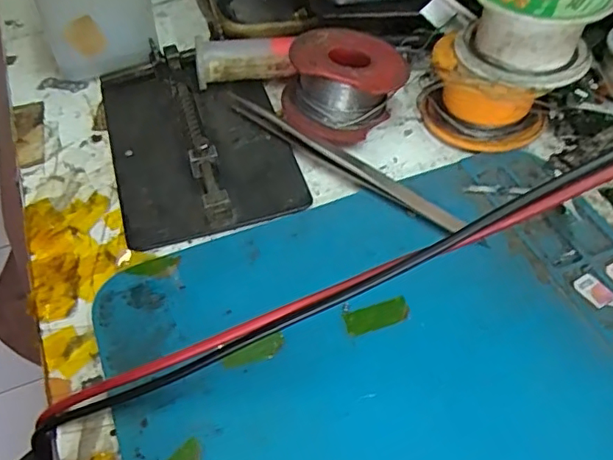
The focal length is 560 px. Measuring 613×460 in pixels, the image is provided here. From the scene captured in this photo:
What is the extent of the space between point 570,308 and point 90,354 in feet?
0.567

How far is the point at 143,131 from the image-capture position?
10.54 inches

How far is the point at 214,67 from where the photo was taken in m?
0.273

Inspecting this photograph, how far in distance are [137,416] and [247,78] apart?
0.174 meters

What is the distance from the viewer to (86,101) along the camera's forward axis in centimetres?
29.1

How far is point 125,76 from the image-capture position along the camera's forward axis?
290 millimetres

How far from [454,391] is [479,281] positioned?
0.046 m

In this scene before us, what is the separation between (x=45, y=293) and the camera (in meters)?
0.212

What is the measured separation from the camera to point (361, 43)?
0.871 ft

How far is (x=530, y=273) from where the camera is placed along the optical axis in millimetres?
217

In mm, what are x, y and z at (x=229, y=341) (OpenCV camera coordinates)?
(-25, 35, 172)

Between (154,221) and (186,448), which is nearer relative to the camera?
(186,448)

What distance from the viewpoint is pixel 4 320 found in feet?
4.071

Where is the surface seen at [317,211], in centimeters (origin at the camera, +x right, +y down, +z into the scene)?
(0.4, -0.7, 23.8)

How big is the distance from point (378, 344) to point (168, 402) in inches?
2.99

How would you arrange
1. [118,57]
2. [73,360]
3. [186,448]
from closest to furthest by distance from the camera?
[186,448] → [73,360] → [118,57]

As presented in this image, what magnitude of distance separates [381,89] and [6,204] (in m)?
0.881

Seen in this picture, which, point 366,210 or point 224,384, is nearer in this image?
point 224,384

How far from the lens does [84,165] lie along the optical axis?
25.7 centimetres

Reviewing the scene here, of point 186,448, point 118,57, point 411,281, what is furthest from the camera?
point 118,57

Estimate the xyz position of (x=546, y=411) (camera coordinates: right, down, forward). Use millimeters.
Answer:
(77, 59, 185)

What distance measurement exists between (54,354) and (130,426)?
43 mm

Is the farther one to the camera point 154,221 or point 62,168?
point 62,168
